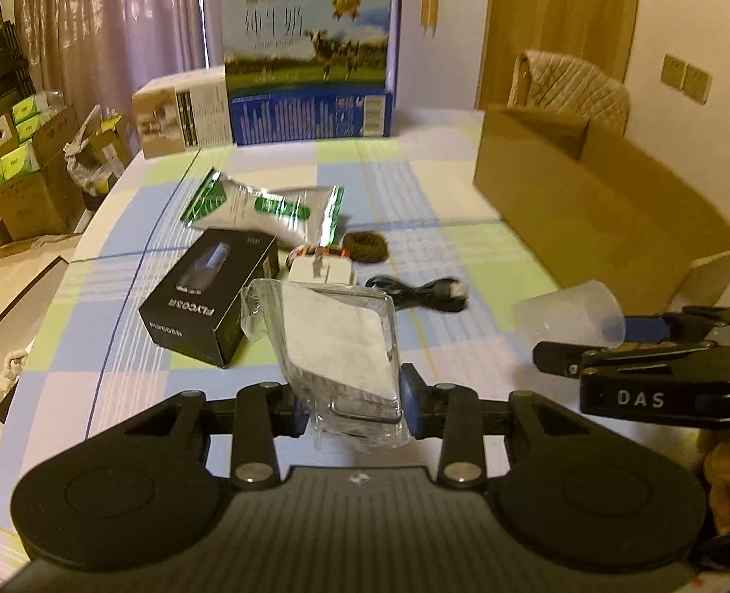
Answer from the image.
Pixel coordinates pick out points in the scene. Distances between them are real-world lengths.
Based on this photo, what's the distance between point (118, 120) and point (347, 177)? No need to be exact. ~92 cm.
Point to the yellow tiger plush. Yellow tiger plush not found.
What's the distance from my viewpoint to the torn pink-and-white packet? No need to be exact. Not in this picture.
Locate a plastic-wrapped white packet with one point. (338, 345)
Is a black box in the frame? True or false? True.
